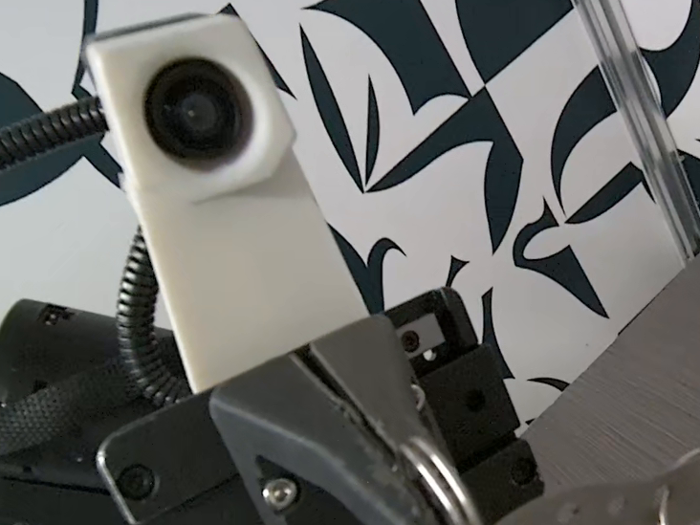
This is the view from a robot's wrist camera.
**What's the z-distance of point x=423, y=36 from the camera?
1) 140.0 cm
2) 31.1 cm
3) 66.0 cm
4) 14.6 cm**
3)

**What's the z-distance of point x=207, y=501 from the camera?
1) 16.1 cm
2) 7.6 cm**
1)

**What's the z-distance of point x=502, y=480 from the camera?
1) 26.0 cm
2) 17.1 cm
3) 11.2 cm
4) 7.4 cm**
2)

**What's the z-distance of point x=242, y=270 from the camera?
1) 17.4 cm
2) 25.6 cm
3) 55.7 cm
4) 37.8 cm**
1)

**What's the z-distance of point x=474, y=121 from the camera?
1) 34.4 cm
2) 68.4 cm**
2)

